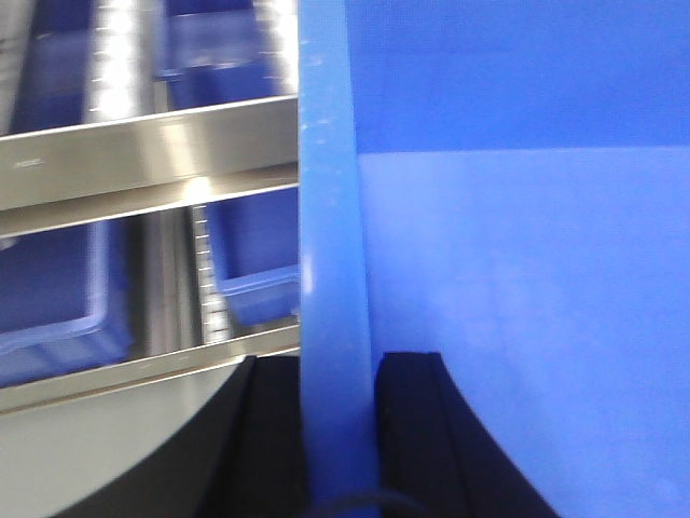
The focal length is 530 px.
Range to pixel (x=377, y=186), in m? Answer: Somewhere near 0.303 m.
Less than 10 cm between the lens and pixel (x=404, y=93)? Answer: no
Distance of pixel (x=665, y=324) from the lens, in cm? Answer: It's about 29.6 cm away.
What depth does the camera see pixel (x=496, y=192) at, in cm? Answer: Roughly 32.5 cm.
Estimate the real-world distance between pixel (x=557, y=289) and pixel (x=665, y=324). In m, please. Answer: That's roughly 0.060 m.
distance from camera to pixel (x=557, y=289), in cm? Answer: 30.1 cm from the camera.
